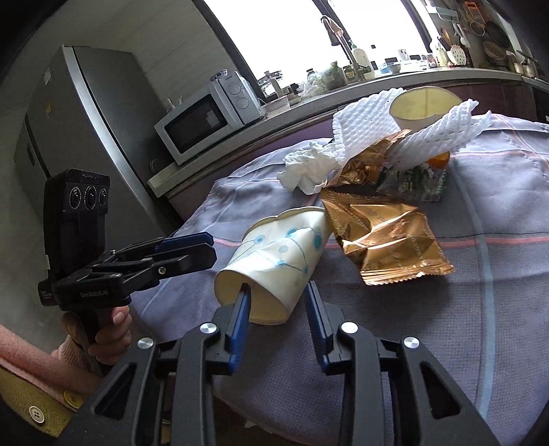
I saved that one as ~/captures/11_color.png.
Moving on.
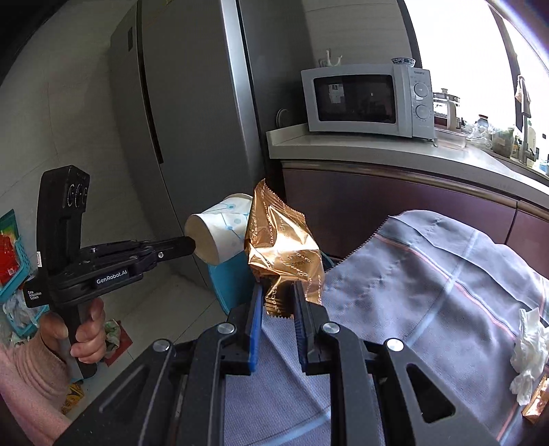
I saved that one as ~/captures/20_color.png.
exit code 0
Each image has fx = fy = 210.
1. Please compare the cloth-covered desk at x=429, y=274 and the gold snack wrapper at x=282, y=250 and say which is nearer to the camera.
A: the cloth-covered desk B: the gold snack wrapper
B
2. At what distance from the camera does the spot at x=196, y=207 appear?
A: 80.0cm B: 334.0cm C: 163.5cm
A
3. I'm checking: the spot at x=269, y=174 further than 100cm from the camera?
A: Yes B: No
B
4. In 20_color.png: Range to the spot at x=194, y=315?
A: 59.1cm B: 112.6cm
B
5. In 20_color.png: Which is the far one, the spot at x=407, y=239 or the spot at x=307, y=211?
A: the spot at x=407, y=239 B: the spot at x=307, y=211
B
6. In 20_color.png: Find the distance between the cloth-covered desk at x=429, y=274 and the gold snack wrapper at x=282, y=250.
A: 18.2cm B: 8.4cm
A
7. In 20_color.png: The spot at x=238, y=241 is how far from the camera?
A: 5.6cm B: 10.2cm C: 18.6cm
C
